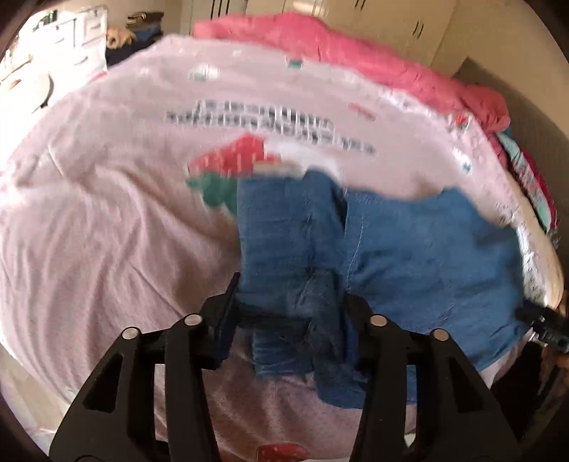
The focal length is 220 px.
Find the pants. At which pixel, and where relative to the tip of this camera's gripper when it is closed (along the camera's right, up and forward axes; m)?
(408, 256), offset (0.098, 0.011, 0.021)

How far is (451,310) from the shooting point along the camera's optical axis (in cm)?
13.6

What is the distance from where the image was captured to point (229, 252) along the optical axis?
13.6 cm

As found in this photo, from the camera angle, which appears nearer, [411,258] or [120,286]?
[120,286]

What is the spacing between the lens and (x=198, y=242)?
0.130 m

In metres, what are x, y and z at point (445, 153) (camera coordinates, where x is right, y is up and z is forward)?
(0.364, 0.165, 0.375)

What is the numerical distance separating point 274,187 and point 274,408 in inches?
5.62

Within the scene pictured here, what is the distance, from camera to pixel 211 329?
7.2cm

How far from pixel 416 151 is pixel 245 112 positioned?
0.291m

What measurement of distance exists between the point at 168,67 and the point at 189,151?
307 mm

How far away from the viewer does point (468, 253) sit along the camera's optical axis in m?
0.177

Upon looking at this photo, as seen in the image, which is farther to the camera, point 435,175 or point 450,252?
point 435,175

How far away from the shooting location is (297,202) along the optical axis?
0.470 ft

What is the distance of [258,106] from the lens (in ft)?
0.859

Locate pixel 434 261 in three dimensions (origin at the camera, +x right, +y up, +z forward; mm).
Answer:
(132, -30, 158)

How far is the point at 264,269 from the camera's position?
0.113 metres
